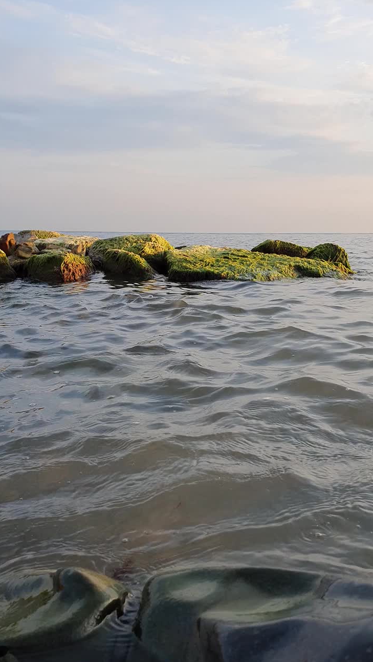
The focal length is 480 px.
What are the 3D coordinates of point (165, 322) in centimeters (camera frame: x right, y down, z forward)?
(-32, -13, 737)

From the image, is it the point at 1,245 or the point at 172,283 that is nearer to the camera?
the point at 172,283

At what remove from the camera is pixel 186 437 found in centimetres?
324

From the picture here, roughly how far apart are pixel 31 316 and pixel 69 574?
679 centimetres

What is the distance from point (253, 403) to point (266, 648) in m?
2.53

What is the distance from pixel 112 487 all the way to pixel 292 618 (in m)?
1.47

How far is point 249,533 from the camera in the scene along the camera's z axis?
222 centimetres

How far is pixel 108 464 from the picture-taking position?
291 centimetres

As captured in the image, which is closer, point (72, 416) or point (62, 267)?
point (72, 416)

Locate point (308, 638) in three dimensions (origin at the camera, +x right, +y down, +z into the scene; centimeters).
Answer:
(34, 85, 132)

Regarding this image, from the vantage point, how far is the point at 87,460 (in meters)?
2.97

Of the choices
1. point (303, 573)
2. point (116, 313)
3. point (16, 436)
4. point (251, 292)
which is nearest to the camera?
point (303, 573)

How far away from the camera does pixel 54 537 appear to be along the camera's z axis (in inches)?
88.9

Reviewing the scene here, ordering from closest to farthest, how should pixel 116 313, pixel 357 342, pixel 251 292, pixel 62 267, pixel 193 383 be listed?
pixel 193 383
pixel 357 342
pixel 116 313
pixel 251 292
pixel 62 267

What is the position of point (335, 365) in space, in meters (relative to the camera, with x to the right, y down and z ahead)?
(1.50, 0.34, 4.81)

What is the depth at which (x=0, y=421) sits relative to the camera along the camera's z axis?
360 centimetres

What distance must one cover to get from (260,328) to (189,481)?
418cm

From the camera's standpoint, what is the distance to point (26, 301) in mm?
9920

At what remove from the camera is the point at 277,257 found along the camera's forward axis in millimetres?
13493

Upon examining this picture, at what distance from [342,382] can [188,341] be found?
91.5 inches

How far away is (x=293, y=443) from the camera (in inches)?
122

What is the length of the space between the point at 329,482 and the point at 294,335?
144 inches
